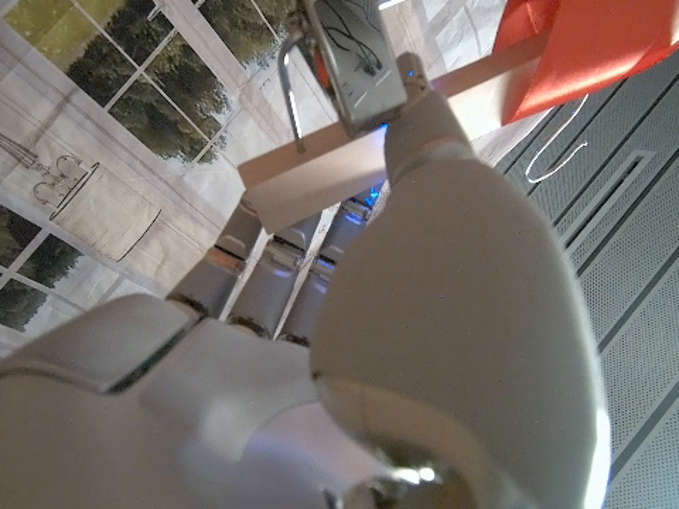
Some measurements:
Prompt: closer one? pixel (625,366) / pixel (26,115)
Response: Pixel (26,115).

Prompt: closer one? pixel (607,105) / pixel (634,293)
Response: Pixel (634,293).

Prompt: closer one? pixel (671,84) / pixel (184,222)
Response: Pixel (184,222).

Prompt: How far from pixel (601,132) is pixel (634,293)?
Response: 895 mm.

